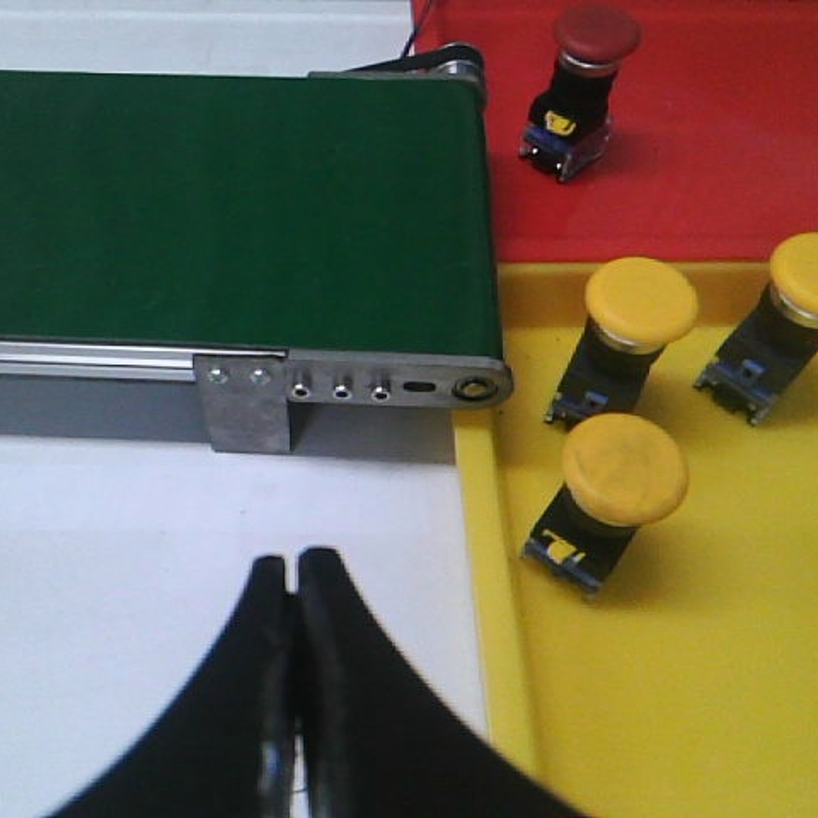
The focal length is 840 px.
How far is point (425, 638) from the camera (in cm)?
31.3
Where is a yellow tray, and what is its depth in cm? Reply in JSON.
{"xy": [679, 694], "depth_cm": 29.5}
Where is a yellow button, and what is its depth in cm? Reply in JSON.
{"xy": [626, 472], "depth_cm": 26.1}
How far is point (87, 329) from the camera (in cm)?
30.6
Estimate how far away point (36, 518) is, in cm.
34.4
